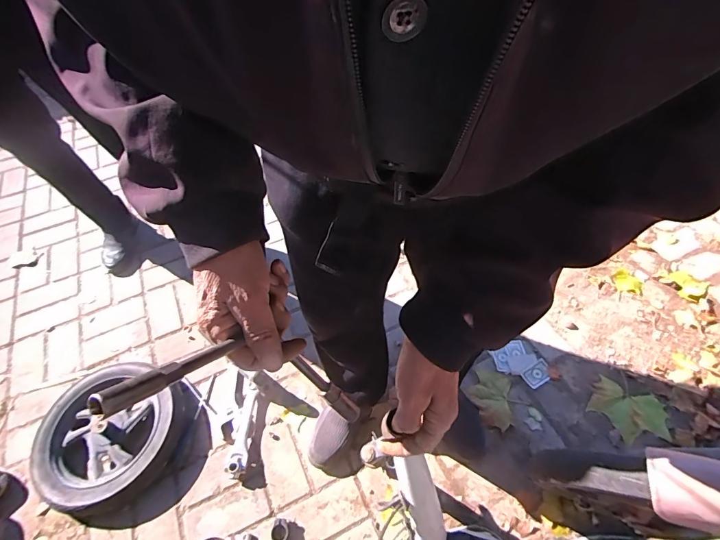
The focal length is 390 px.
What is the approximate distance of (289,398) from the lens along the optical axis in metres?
1.06

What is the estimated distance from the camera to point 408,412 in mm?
333

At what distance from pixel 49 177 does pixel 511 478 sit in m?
1.53

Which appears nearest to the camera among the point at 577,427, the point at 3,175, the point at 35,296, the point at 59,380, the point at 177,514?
the point at 177,514

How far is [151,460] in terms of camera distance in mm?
936

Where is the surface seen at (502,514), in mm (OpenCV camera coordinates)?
(330, 565, 894)

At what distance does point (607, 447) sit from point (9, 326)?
179.1 cm

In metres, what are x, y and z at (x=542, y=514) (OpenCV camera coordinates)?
(0.417, 0.562, 0.886)

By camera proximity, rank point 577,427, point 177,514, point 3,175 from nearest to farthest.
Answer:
point 177,514 → point 577,427 → point 3,175

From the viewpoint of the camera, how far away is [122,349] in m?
1.18

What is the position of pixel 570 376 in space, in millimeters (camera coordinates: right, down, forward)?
(587, 298, 1081)

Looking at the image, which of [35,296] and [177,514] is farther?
[35,296]

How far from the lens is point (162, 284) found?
4.370ft

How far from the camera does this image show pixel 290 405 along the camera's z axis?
1056 mm

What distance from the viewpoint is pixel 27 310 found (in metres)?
1.29

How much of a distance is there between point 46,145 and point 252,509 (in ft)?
3.89

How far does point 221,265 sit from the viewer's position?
261mm

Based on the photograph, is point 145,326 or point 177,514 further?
point 145,326

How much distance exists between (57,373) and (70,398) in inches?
5.74

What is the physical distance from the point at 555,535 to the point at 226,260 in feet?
3.25

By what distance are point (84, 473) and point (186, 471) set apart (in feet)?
0.82

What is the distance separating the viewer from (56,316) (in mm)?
1267

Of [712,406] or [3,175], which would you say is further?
[3,175]
